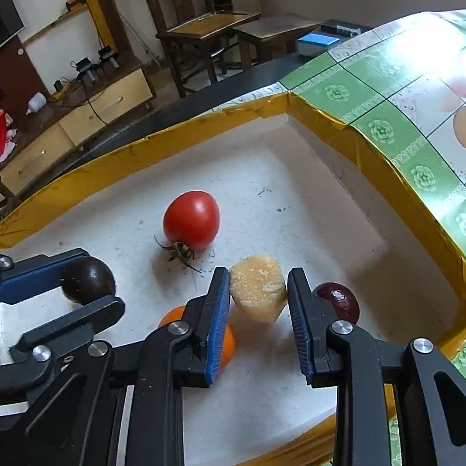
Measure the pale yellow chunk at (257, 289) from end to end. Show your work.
True span ≈ 3.1 cm
Opposite edges: (247, 257), (269, 322)
Span in the image = √((269 - 247)² + (322 - 257)²) = 69 px
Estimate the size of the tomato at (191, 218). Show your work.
True span ≈ 3.0 cm
Opposite edges: (183, 243), (202, 191)
Span in the image = √((202 - 183)² + (243 - 191)²) = 55 px
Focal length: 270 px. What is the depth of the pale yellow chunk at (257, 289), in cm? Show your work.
Depth = focal length · true span / span in the image = 270 · 3.1 / 69 = 12.1 cm
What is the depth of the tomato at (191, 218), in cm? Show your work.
Depth = focal length · true span / span in the image = 270 · 3.0 / 55 = 14.7 cm
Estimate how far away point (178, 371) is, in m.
0.065
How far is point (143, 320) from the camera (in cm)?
13.4
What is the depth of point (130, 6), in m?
1.263
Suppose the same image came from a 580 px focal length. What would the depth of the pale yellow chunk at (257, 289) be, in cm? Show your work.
Depth = focal length · true span / span in the image = 580 · 3.1 / 69 = 26.1 cm
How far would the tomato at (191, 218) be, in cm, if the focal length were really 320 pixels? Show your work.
Depth = focal length · true span / span in the image = 320 · 3.0 / 55 = 17.5 cm
